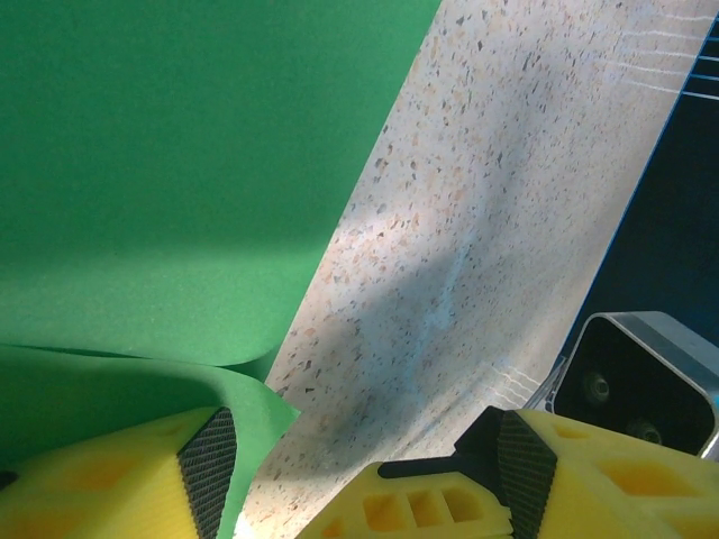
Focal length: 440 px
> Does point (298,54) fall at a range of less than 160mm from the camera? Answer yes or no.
yes
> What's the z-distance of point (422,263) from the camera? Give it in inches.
6in
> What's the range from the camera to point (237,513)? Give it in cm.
12cm
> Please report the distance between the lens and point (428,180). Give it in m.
0.13m
